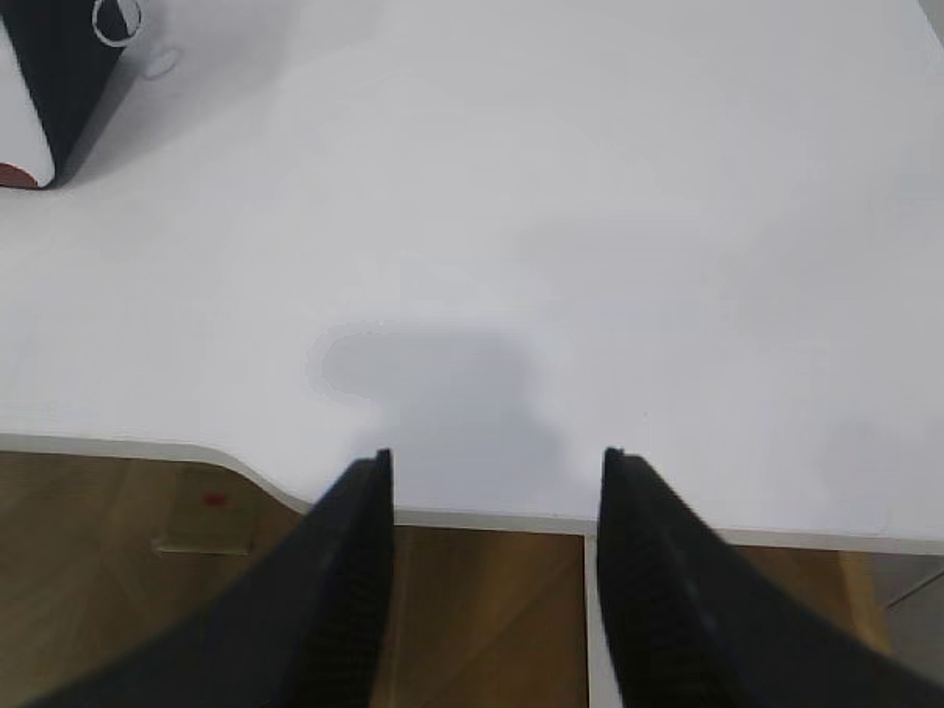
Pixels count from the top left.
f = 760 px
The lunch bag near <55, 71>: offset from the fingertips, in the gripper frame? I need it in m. 0.212 metres left / 0.039 metres up / 0.311 metres forward
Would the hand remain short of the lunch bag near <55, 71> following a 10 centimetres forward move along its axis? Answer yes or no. Yes
